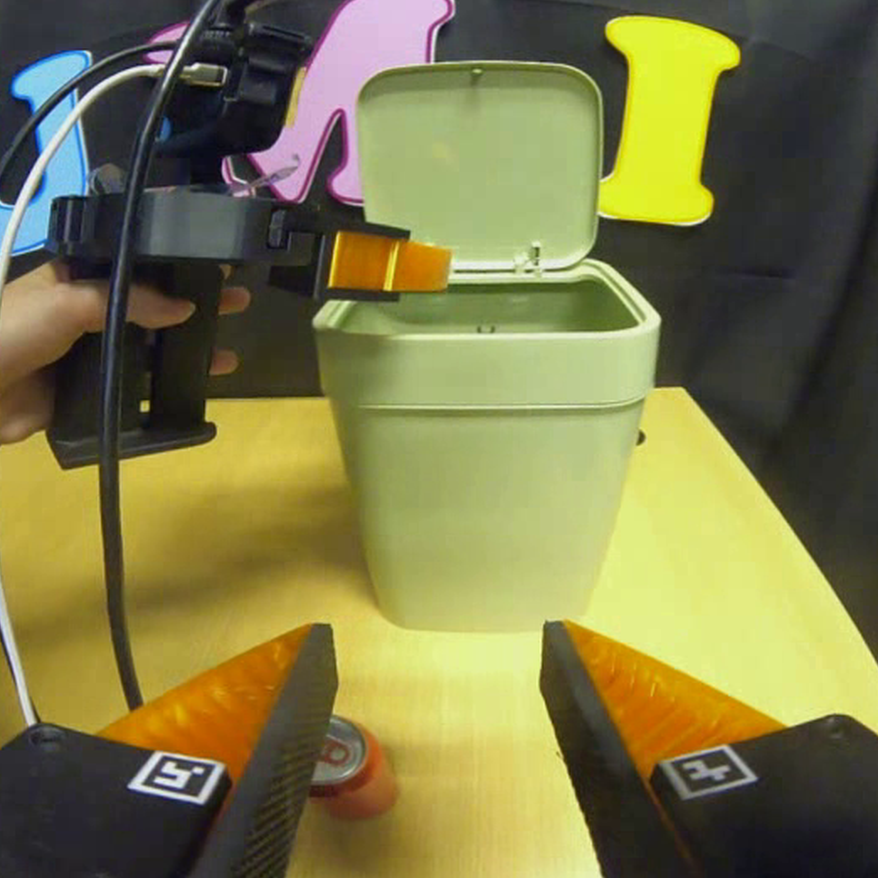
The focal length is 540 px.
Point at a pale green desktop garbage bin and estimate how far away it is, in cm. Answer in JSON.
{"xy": [488, 380], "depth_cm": 28.6}
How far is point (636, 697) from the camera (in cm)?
9.7
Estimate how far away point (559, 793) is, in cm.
25.8
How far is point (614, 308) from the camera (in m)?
0.38
